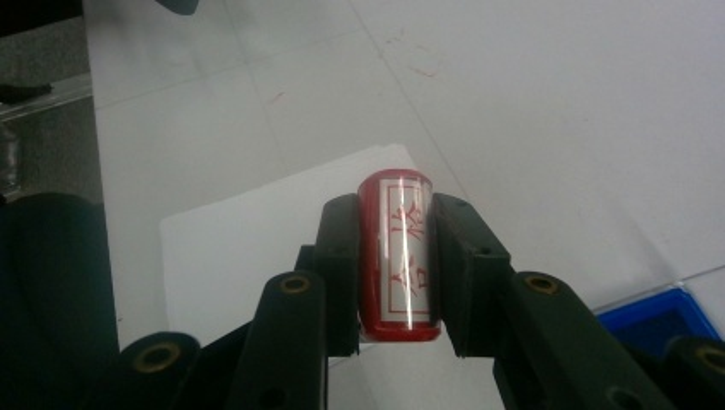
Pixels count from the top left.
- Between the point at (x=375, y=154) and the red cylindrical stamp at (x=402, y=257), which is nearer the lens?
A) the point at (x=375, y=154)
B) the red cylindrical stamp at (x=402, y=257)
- B)
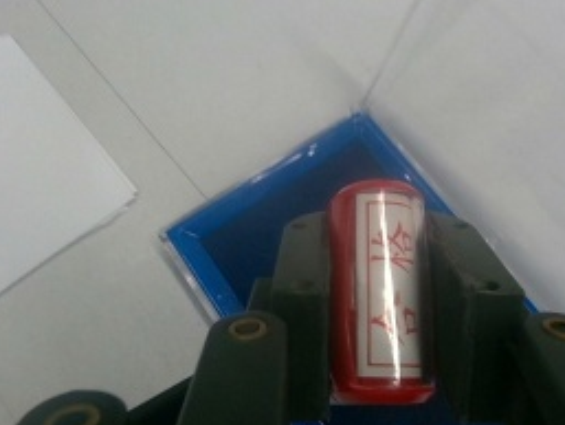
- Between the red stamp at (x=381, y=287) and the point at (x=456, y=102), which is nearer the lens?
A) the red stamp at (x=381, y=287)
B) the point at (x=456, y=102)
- A)
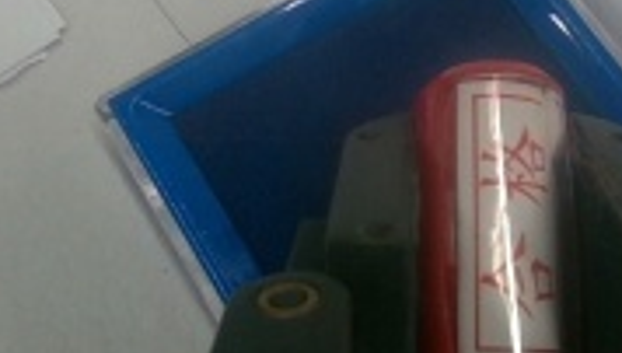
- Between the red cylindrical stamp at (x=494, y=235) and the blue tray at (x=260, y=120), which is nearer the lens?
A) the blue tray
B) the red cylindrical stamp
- B)
